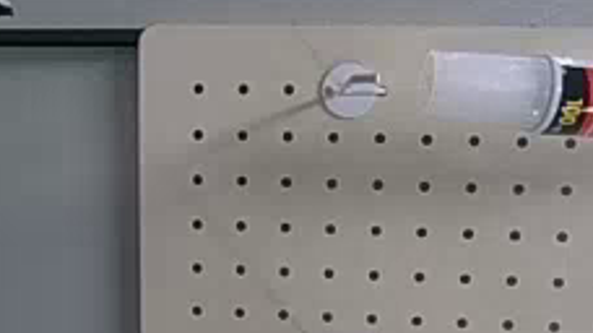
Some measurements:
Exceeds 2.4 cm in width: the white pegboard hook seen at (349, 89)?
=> yes
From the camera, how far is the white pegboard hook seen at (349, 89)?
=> It's 34.5 cm away.
